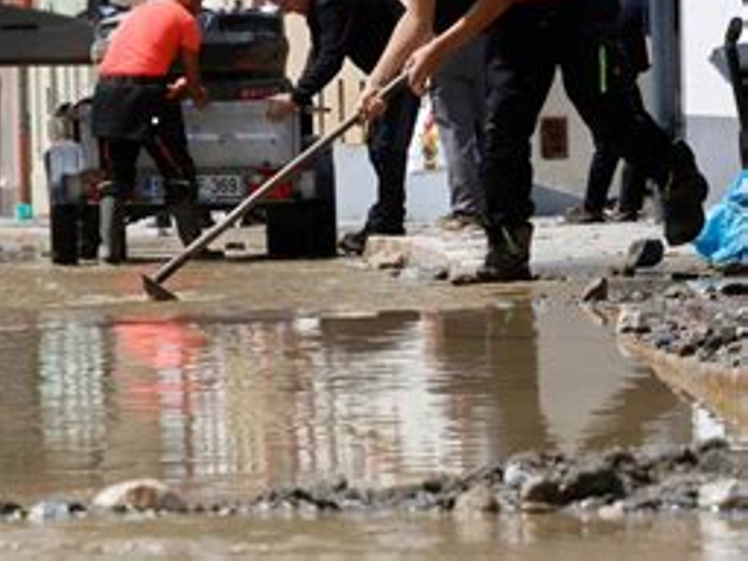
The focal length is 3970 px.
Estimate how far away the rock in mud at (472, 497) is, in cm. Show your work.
Edges: (452, 507), (499, 507)
Real size ≈ 8.5 cm
Size in pixels = 499 − 452 = 47 px
Distance from the camera = focal length × real size / size in pixels = 3970 × 8.5 / 47 = 718.0 cm
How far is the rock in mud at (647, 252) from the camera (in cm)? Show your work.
Edges: (624, 257), (666, 249)
Real size ≈ 16.6 cm
Size in pixels = √((666 − 624)² + (257 − 249)²) = 43 px
Distance from the camera = focal length × real size / size in pixels = 3970 × 16.6 / 43 = 1532.6 cm
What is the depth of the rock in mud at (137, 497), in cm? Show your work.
Edges: (91, 499), (182, 497)
Real size ≈ 17.1 cm
Size in pixels = √((182 − 91)² + (499 − 497)²) = 91 px
Distance from the camera = focal length × real size / size in pixels = 3970 × 17.1 / 91 = 746.0 cm
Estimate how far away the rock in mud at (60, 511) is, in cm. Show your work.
Edges: (28, 511), (86, 507)
Real size ≈ 10.9 cm
Size in pixels = √((86 − 28)² + (511 − 507)²) = 58 px
Distance from the camera = focal length × real size / size in pixels = 3970 × 10.9 / 58 = 746.1 cm
